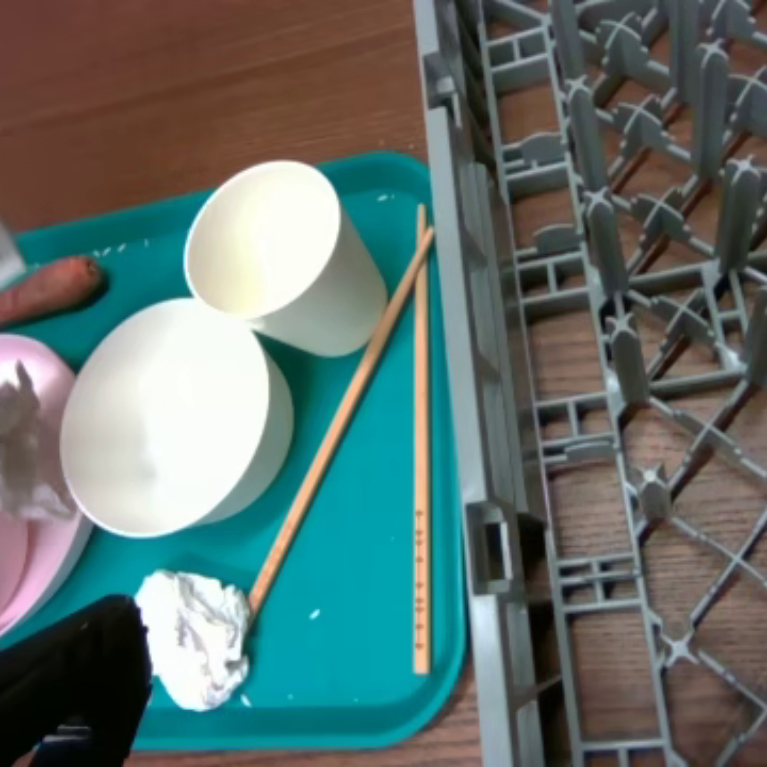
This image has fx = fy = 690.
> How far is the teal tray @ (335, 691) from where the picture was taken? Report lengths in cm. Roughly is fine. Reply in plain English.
Measured from the camera, the teal tray @ (335, 691) is 32 centimetres away.
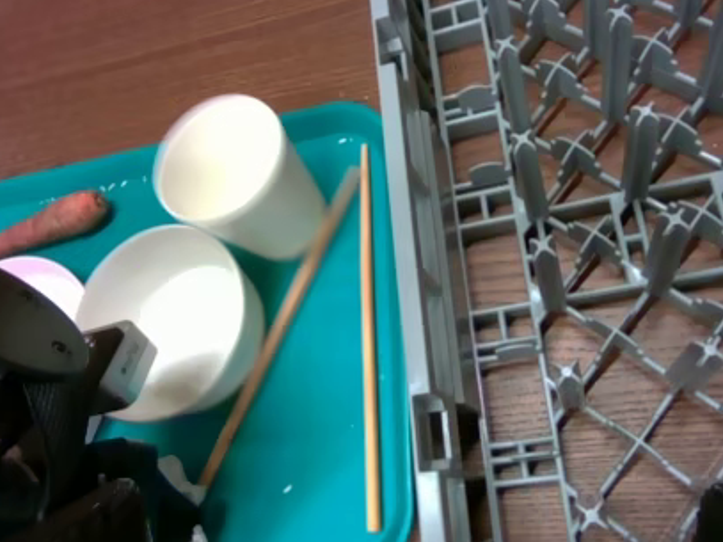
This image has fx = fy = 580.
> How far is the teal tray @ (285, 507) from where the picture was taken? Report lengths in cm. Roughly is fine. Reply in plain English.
Measured from the camera, the teal tray @ (285, 507) is 33 centimetres away.
